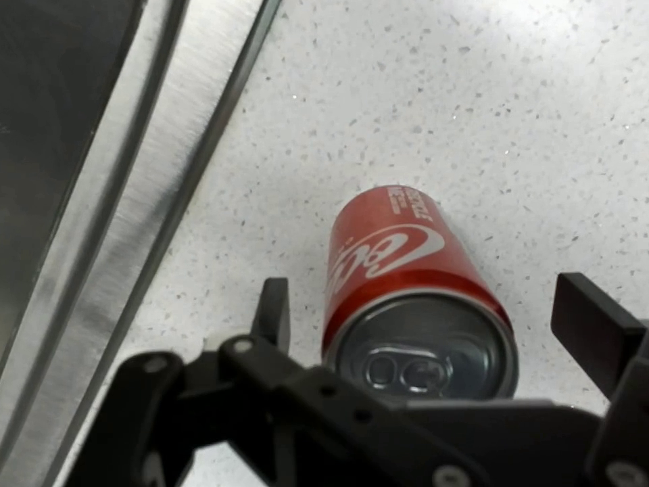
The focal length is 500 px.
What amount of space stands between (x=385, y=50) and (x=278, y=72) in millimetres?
47

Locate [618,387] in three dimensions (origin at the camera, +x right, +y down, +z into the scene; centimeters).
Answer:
(5.6, 2.7, 9.4)

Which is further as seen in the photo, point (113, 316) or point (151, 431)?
point (113, 316)

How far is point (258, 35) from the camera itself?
20.6cm

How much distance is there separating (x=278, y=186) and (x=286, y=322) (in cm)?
10.4

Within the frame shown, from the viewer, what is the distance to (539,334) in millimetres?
257

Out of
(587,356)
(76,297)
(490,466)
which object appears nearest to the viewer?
(490,466)

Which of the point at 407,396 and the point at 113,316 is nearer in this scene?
the point at 407,396

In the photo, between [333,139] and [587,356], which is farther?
[333,139]

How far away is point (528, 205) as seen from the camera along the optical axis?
233 mm

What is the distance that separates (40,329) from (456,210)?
0.219m

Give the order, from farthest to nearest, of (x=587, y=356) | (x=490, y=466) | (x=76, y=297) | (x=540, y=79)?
(x=76, y=297) > (x=540, y=79) > (x=587, y=356) > (x=490, y=466)

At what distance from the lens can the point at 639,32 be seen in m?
0.207

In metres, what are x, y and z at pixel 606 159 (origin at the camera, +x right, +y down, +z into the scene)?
(0.128, -0.038, 0.225)

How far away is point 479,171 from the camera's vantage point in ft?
0.750

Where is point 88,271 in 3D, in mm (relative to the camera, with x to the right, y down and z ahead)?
(-114, 14, 241)

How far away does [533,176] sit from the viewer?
0.750 feet

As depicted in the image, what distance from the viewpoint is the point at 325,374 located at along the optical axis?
0.098 m

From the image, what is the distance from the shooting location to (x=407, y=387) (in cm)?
14.8

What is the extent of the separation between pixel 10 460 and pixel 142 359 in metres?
0.256

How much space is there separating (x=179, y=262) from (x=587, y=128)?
200 mm

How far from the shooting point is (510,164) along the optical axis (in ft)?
0.744

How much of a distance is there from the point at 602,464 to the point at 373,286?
7.9cm
